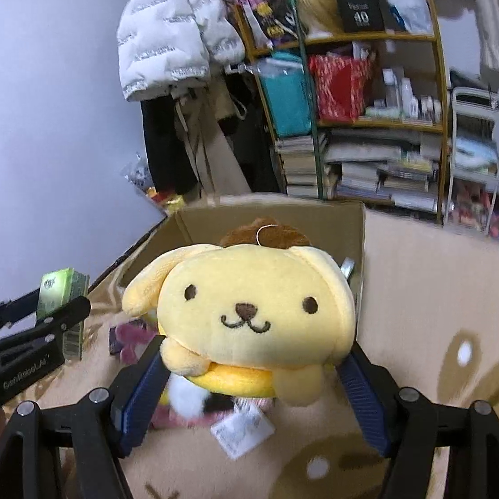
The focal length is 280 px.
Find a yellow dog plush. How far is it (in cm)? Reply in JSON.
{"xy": [251, 321], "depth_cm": 9.8}
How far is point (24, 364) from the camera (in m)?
0.108
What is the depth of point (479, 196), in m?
0.850
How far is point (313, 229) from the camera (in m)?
0.310
